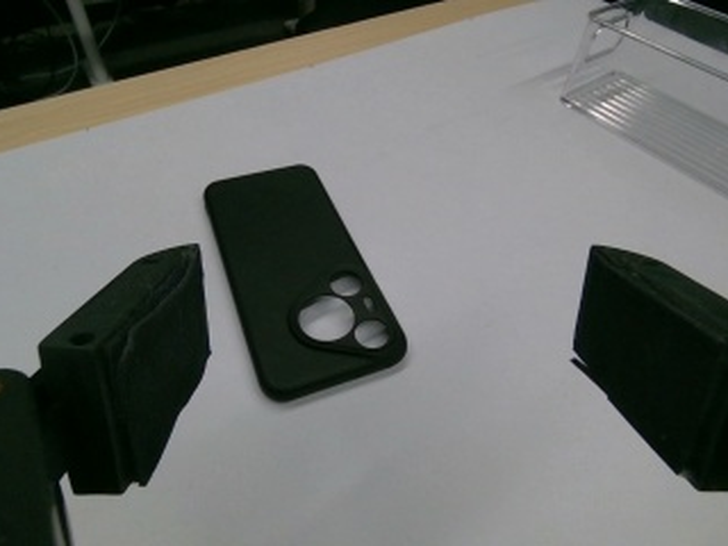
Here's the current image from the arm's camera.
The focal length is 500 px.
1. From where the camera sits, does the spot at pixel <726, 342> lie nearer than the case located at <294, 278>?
yes
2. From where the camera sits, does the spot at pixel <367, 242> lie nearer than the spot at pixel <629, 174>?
yes
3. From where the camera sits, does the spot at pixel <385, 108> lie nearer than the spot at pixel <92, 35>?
yes
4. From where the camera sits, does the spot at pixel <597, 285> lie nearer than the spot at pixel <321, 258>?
yes
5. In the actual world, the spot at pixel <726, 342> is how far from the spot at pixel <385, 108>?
377 mm
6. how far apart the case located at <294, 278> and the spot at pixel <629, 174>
271 mm
